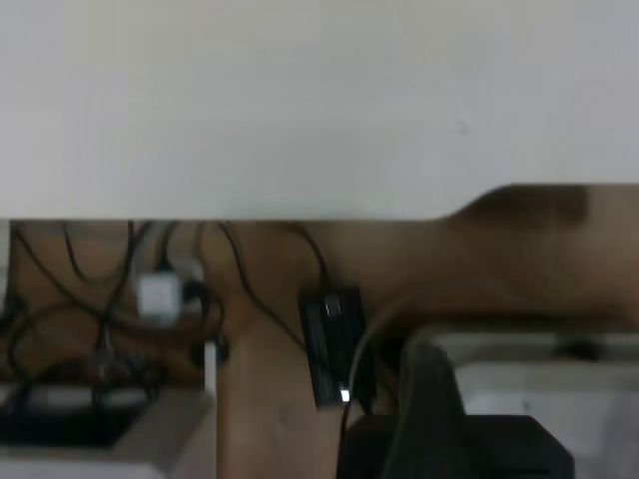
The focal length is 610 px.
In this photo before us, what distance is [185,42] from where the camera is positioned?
0.43m

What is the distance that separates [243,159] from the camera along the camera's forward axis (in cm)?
43.4

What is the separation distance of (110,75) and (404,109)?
0.677 feet

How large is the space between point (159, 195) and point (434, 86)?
209 mm

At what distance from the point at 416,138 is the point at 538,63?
97 mm

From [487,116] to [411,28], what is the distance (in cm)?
8.1

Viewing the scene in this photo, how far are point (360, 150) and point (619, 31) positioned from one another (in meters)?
0.20

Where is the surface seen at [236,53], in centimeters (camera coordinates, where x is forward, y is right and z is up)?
(42.7, -6.3, 13.5)

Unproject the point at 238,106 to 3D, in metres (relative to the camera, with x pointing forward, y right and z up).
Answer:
(0.430, -0.062, 0.099)

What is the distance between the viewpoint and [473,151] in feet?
1.42

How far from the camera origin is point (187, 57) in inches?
16.82

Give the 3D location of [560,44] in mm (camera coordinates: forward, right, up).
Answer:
(427, 162, 140)

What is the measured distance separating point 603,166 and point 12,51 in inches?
16.52

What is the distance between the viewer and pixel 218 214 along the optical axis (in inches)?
17.21

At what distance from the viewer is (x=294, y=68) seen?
428 millimetres

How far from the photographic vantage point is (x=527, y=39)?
426mm

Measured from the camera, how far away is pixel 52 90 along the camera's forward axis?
0.43 m

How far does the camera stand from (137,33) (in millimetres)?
426
